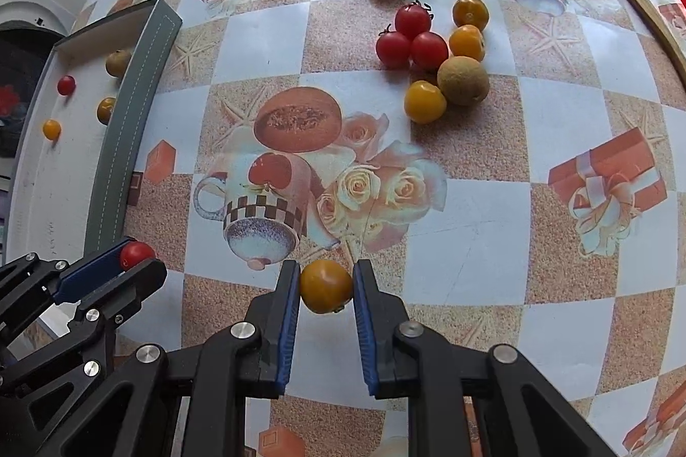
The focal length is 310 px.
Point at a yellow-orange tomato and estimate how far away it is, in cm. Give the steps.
Location: (326, 285)
Opposite edges: (326, 259), (326, 313)
Apparent span = 313 − 259 = 54 px
Actual span ≈ 2.1 cm
Distance from the camera = focal length × actual span ÷ apparent span = 310 × 2.1 ÷ 54 = 12.1 cm
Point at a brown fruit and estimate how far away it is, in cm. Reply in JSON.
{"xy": [463, 79], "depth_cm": 13.6}
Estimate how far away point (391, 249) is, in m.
0.15
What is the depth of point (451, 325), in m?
0.14
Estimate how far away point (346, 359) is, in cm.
14.7
